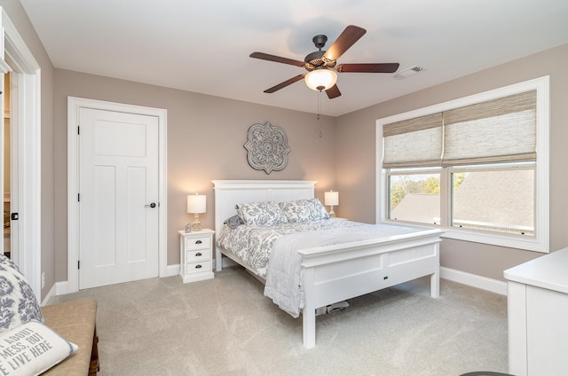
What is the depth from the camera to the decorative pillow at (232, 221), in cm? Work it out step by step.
Edges: (224, 224), (239, 216)
Real size across the line of sight: about 24.0 cm
Apparent size = sqrt((239 - 224)^2 + (224 - 216)^2) = 17 px
Focal length: about 270 px
Depth = focal length * real size / apparent size = 270 * 24.0 / 17 = 381.2 cm
